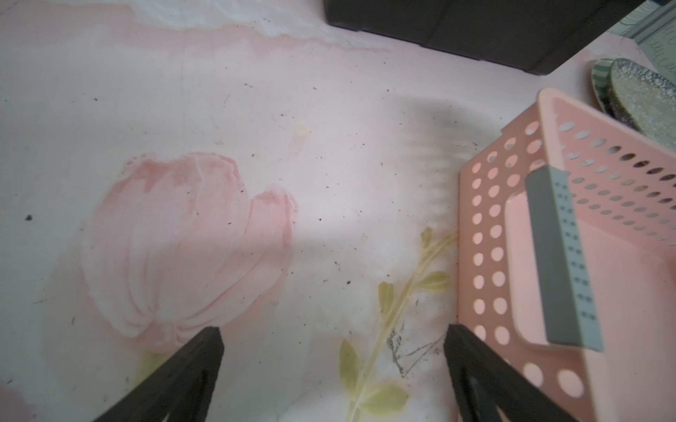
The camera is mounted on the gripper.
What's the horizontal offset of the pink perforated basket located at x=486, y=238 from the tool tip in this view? 10.4 cm right.
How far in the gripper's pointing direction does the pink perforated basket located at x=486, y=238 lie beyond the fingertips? About 7.2 cm.
